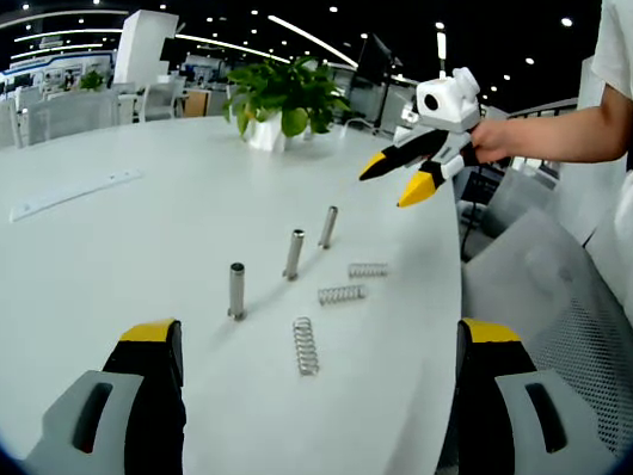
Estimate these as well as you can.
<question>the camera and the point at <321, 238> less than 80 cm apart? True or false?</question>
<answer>true</answer>
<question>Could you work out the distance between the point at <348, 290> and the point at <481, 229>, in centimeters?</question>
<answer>172</answer>
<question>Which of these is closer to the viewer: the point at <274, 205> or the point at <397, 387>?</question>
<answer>point at <397, 387></answer>
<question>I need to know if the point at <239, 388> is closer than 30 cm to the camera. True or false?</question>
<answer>true</answer>
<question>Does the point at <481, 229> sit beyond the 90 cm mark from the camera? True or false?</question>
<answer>true</answer>
